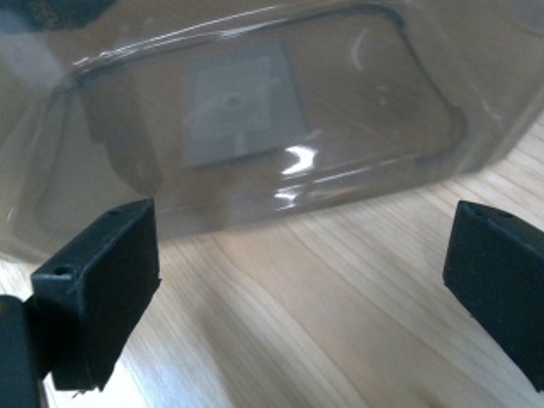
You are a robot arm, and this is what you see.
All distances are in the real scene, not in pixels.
**Distance between the spot at (x=264, y=111) and the spot at (x=476, y=281) please**
roughly 11.1 cm

**So how far is the spot at (x=441, y=281) from the spot at (x=456, y=186)?**
I get 3.6 cm.

**Please estimate how far the spot at (x=192, y=291) lies from the spot at (x=509, y=237).**
They're about 9.0 cm apart.

**Is the spot at (x=441, y=281) located more distant from the camera compared to the spot at (x=509, y=237)?**
yes

